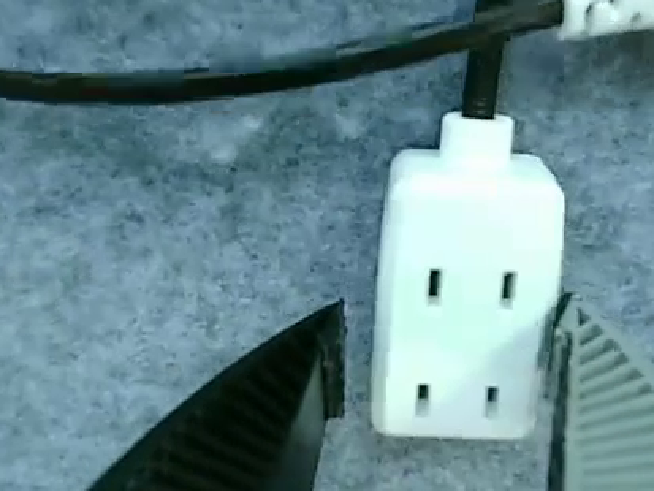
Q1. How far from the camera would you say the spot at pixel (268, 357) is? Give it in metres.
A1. 0.11 m

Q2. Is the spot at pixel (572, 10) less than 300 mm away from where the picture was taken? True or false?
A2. True

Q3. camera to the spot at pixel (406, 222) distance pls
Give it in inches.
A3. 5 in

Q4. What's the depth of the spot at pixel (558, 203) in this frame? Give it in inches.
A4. 4 in

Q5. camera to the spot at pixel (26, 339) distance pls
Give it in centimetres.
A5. 15 cm

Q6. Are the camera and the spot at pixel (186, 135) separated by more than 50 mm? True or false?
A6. True

